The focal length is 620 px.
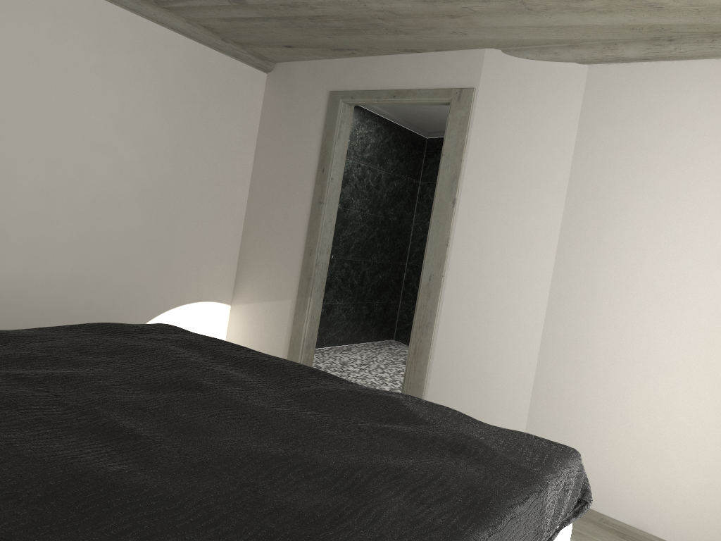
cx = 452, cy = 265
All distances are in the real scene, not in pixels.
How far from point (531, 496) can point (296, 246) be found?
3.97 metres

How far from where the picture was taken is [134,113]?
4596 mm

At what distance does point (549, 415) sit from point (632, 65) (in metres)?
2.22

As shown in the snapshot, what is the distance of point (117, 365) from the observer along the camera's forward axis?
222 cm

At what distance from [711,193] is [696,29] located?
889 millimetres

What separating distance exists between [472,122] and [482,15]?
0.78 m

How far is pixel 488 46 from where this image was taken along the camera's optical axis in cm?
419

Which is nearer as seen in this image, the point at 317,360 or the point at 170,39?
the point at 170,39

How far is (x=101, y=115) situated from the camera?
172 inches

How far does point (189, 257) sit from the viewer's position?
5247 mm

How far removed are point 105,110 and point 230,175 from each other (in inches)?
48.9

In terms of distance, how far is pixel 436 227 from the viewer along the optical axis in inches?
171

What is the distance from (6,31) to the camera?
3.78m

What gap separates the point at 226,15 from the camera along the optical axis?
14.7 feet

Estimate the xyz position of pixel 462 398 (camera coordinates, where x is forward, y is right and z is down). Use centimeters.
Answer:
(419, 6, 90)

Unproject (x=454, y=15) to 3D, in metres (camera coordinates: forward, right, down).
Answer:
(3.72, 0.01, -1.51)

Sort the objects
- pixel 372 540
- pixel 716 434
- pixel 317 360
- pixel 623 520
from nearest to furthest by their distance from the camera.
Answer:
pixel 372 540, pixel 716 434, pixel 623 520, pixel 317 360

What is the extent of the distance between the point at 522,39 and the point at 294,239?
8.41 ft

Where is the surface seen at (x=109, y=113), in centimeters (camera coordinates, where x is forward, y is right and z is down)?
(443, -247, -109)

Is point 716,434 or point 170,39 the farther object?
point 170,39

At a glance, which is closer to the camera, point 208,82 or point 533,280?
point 533,280

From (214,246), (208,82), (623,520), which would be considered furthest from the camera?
(214,246)

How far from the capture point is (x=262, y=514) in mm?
1318
